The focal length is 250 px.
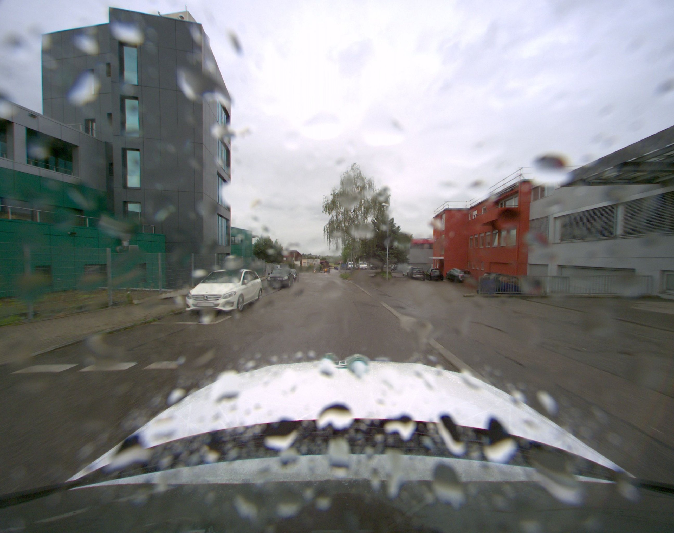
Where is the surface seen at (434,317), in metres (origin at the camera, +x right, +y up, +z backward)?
(2.74, -1.51, -7.43)

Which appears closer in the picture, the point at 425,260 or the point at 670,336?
the point at 670,336

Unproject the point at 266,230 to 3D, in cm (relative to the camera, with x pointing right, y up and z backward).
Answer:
(-1522, 687, -5111)

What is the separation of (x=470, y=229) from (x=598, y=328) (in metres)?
31.0

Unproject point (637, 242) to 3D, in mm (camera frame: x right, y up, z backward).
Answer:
(14545, 1109, -12381)

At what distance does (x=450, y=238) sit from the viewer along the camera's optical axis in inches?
1365

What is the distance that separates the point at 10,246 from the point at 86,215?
944 cm

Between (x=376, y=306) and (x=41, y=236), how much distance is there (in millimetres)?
17673

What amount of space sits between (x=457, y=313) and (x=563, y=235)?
1592 centimetres

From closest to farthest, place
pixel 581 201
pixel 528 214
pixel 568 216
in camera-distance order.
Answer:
pixel 581 201, pixel 568 216, pixel 528 214

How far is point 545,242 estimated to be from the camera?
19.4 m

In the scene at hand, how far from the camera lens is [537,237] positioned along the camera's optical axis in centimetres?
2042

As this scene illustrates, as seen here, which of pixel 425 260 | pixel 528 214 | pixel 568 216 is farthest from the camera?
pixel 425 260

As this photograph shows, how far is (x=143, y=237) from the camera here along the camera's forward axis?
1893 cm

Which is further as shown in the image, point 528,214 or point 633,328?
point 528,214

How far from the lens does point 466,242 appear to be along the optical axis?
34346mm

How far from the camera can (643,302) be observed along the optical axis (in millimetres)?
10131

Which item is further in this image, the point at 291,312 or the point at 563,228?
the point at 563,228

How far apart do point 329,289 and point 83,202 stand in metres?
20.5

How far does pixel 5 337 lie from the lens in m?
5.54

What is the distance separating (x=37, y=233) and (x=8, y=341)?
39.9 ft

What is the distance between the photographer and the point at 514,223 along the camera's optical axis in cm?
2265

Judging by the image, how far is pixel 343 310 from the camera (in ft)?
29.7
